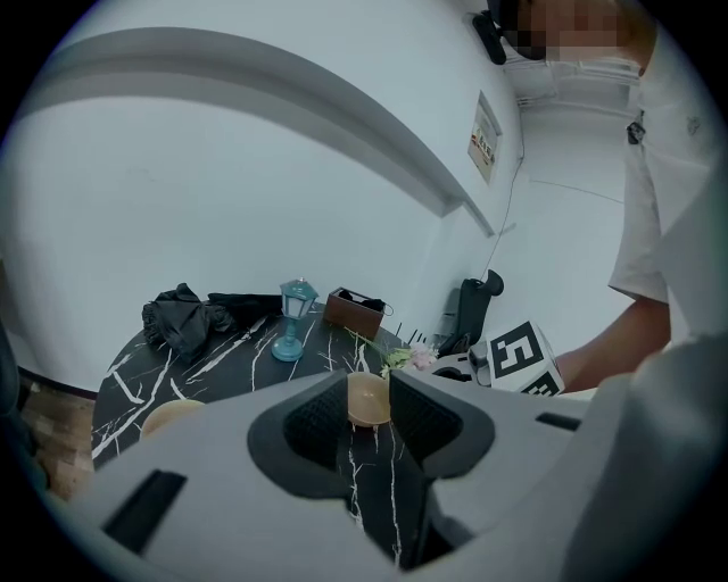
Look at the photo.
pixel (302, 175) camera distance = 20in
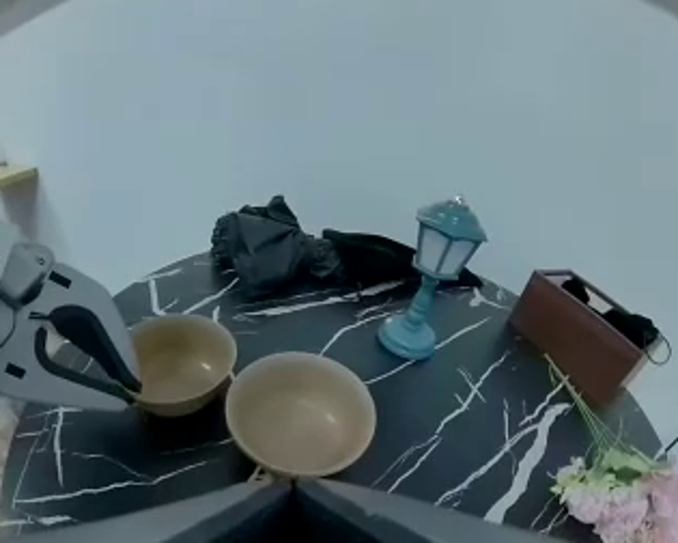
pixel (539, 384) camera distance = 15in
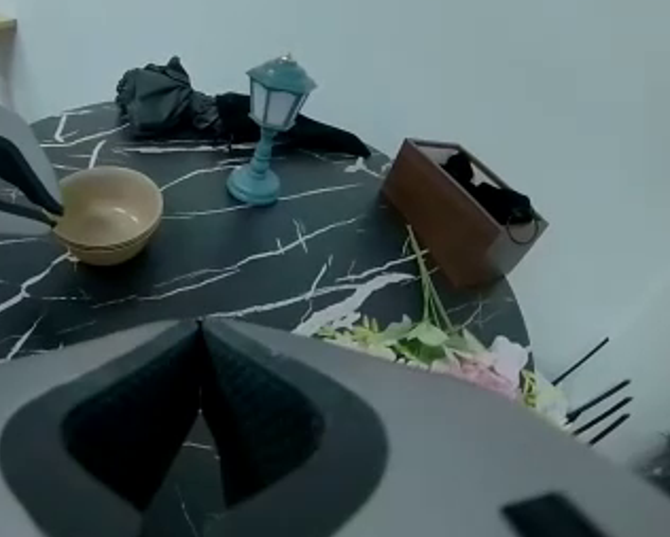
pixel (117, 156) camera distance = 14in
